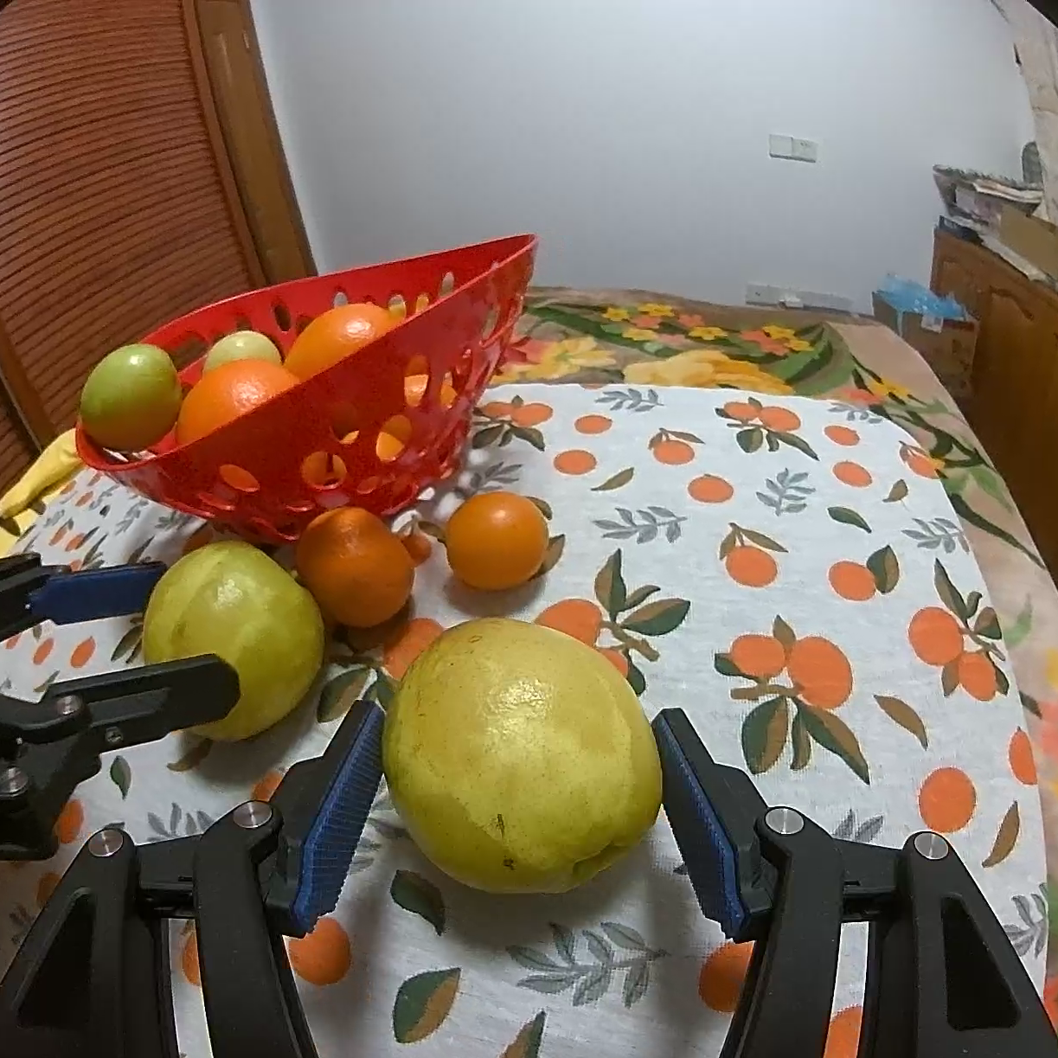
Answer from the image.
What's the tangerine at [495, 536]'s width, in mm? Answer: Close to 36 mm.
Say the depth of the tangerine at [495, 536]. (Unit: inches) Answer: Somewhere near 7.1 in.
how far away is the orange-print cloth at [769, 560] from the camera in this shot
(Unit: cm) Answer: 18.9 cm, roughly.
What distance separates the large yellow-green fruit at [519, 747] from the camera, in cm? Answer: The depth is 9.0 cm.
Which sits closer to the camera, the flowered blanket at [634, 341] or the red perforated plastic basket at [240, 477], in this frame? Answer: The red perforated plastic basket is closer.
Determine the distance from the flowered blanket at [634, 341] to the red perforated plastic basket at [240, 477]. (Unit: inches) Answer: Around 39.6 in.
